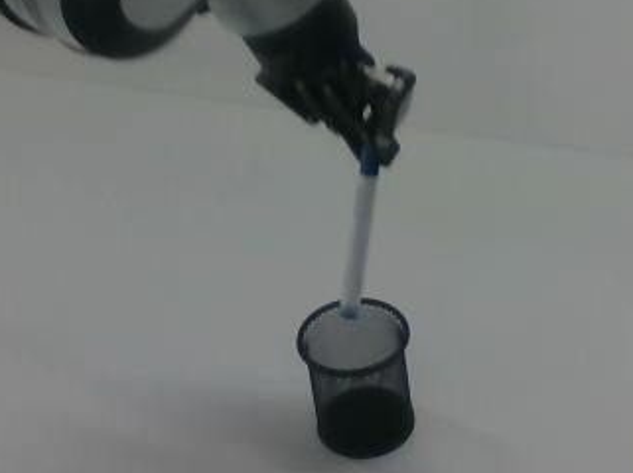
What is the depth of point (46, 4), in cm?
66.1
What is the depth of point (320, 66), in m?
0.791
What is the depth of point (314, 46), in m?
0.780
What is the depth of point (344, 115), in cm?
84.7
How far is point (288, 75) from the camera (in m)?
0.798
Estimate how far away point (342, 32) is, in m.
0.789
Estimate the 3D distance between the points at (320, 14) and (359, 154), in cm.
16.2
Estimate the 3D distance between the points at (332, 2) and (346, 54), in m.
0.038
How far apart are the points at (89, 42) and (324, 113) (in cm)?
24.0
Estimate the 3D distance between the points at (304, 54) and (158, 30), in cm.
13.7
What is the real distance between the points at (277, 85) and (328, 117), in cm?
4.5
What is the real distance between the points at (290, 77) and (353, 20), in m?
0.058
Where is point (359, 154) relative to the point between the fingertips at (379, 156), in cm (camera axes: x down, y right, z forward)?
-0.1, -1.5, -0.8
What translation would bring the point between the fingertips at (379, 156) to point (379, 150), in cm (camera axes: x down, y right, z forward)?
-0.4, -0.1, -2.4
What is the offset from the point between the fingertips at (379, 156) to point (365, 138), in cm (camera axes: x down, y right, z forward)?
-1.2, -1.3, -4.1
